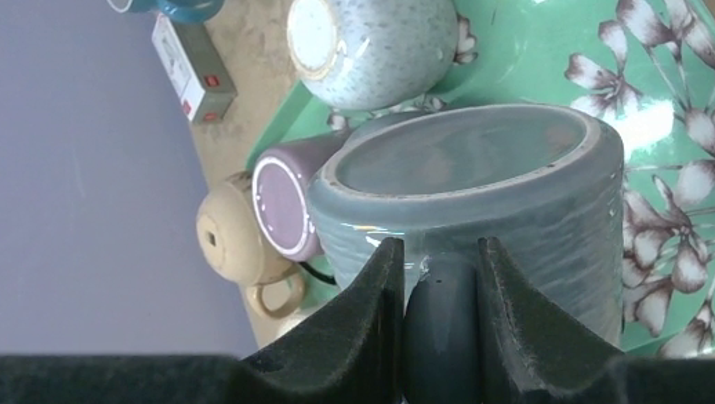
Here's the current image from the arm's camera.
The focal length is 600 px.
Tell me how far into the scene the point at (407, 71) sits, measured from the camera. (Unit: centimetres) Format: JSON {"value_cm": 35.2}
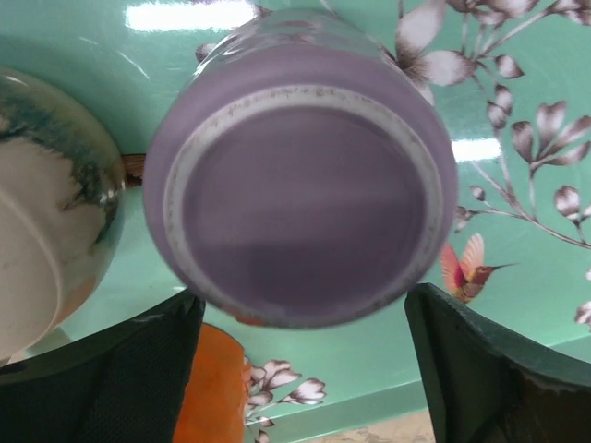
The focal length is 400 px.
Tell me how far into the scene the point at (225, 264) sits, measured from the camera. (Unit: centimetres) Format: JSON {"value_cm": 10.7}
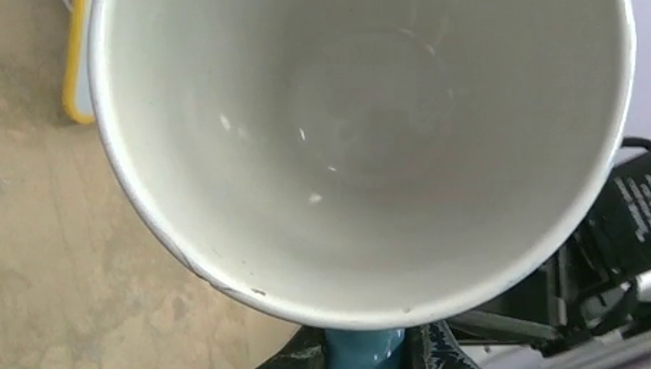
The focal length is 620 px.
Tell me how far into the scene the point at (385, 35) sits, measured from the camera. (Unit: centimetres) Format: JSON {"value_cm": 13.6}
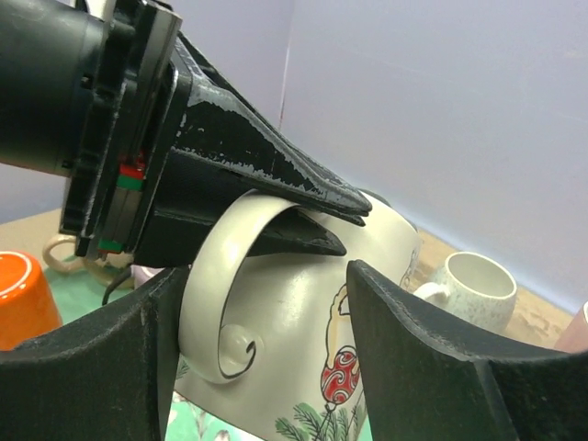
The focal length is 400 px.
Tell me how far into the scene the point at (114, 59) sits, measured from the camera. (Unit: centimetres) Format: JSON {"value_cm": 10.5}
